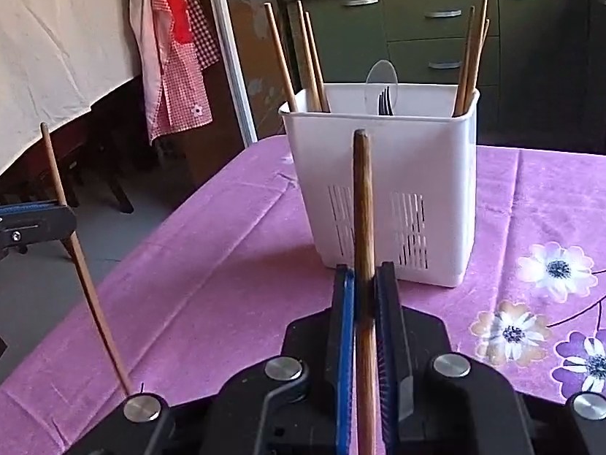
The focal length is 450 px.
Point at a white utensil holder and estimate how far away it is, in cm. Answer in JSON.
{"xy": [423, 147], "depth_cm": 30.0}
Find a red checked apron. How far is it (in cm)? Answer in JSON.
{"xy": [168, 19], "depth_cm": 120.4}
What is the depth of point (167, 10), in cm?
119.0
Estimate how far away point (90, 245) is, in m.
1.729
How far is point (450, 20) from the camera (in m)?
1.731
